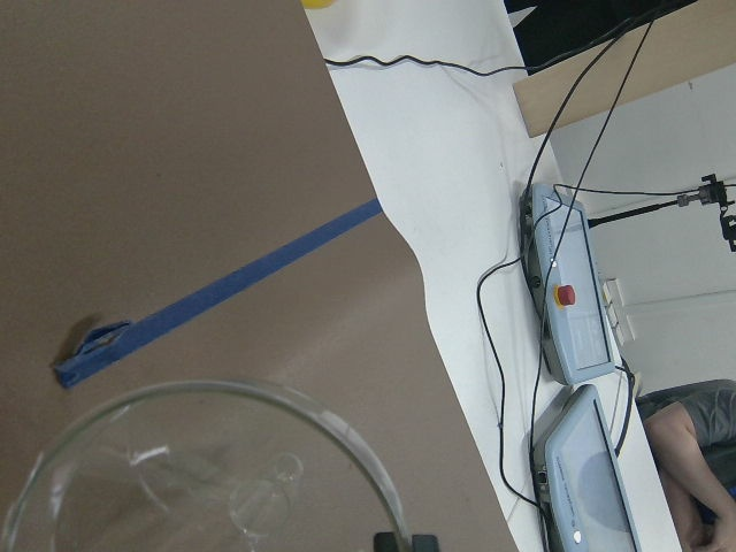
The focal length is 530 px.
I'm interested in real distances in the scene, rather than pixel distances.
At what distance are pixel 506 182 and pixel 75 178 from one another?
654 mm

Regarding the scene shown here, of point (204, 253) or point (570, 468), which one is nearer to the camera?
point (204, 253)

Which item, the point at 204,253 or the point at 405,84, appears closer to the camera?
the point at 204,253

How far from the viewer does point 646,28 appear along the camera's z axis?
72.7 centimetres

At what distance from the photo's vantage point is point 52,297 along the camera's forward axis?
0.647ft

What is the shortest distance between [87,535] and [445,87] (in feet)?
2.081

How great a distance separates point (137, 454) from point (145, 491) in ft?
0.047

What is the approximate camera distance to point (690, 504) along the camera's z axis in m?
1.243

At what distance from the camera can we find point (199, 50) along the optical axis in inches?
10.55

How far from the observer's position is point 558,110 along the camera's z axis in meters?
0.827

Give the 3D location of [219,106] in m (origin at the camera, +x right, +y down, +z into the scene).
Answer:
(-0.076, -0.088, 0.271)

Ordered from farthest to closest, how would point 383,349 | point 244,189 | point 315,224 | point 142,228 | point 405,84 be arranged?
1. point 405,84
2. point 383,349
3. point 315,224
4. point 244,189
5. point 142,228

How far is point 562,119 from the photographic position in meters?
0.827

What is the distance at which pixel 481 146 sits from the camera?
0.734 m

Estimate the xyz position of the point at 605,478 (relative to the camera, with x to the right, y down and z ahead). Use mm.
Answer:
(345, 292, 779)

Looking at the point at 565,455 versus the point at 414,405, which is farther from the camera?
the point at 565,455

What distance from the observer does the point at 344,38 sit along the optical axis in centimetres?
54.2

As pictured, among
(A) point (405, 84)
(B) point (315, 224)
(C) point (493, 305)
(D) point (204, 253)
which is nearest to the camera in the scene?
(D) point (204, 253)

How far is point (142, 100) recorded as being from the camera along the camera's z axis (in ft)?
0.786

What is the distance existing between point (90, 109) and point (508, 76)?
2.514ft

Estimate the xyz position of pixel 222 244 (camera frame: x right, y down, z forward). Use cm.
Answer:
(-7.0, -1.7, 25.8)

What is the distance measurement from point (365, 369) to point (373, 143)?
297 millimetres

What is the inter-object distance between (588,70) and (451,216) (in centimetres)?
35.2
